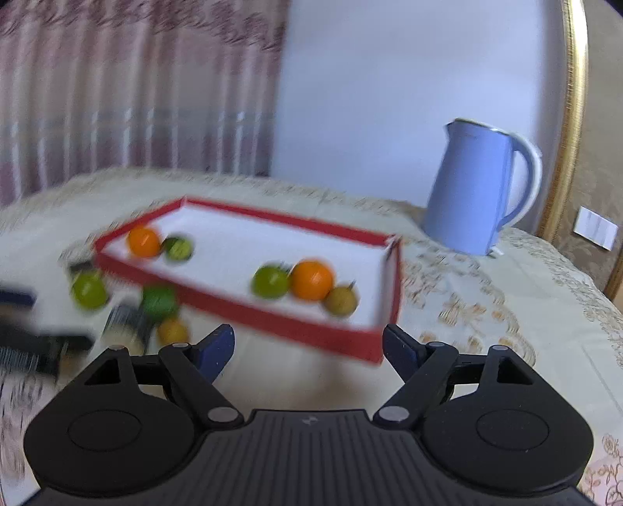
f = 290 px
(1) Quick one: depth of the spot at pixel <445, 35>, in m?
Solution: 0.732 metres
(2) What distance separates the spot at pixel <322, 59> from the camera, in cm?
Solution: 102.6 centimetres
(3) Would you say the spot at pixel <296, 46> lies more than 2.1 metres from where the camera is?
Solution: no
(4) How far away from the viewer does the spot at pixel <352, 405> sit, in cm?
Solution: 17.4 centimetres
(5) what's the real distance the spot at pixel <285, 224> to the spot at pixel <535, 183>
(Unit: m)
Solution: 0.394 metres
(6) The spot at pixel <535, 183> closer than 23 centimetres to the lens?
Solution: no
